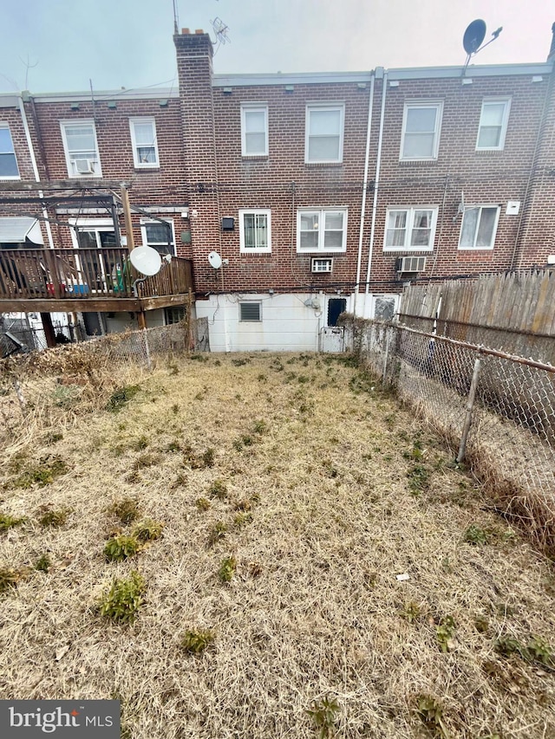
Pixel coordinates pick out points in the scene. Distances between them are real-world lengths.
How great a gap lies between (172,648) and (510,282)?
20.6 feet

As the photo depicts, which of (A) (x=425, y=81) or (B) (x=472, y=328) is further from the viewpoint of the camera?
(A) (x=425, y=81)

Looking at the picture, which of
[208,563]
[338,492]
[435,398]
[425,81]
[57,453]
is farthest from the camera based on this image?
[425,81]

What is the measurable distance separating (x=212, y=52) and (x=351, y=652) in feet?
42.9

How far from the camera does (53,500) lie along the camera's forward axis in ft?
9.75

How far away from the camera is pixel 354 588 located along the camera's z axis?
2.06m

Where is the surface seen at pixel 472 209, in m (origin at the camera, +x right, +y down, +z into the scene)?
(6.12, -5.04, 9.29)

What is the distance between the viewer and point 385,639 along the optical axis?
1747mm

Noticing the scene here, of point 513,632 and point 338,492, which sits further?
point 338,492

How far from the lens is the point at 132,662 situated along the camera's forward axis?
1.65 m

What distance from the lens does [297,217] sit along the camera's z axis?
9.63m

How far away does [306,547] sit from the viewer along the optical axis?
2.40 m

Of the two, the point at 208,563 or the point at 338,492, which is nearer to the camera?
the point at 208,563

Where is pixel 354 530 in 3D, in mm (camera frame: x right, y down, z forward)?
(664, 1396, 2559)

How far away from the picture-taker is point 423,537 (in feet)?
8.13

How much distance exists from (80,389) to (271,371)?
13.8 ft

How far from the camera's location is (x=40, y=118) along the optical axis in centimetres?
927

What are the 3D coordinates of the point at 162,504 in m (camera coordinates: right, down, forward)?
(-1.13, 1.33, 2.90)

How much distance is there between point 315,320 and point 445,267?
4521 millimetres

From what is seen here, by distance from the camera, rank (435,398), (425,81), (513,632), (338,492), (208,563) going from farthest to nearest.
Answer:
(425,81) → (435,398) → (338,492) → (208,563) → (513,632)

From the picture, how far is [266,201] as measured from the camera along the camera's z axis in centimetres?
955

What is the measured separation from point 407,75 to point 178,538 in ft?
41.0

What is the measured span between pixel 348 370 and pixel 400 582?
19.4ft
